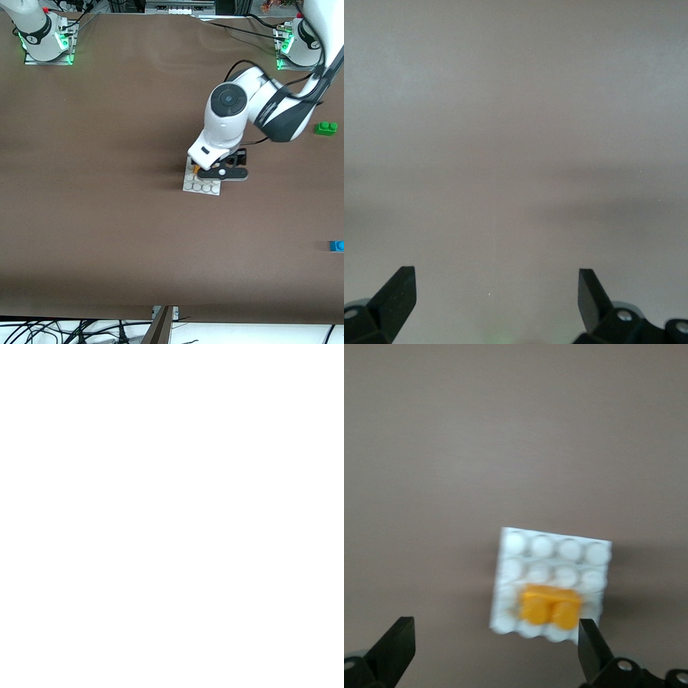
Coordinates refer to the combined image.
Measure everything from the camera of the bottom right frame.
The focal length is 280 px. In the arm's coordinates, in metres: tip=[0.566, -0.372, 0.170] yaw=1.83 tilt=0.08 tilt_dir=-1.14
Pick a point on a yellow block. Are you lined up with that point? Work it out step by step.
Yellow block: pixel (550, 606)
Going straight down, the gripper lands at: (517, 557)
Offset right in the image ≈ 0.038 m
Offset up in the image ≈ -0.045 m
Image right, in the arm's axes = (cos(yaw), sin(yaw)) = (cos(1.83), sin(1.83)) = (-0.256, 0.967)
Image up, in the arm's axes = (-sin(yaw), cos(yaw)) = (-0.967, -0.256)
Move = offset right × image right + offset up × image up = 0.038 × (-0.256, 0.967) + (-0.045) × (-0.967, -0.256) = (0.034, 0.048) m
New position = tip + move = (0.566, -0.372) + (0.034, 0.048) = (0.600, -0.324) m
Length of the move = √(0.034² + 0.048²) = 0.059 m
Lined up (within 0.02 m)? 0.059 ≥ 0.02, so no
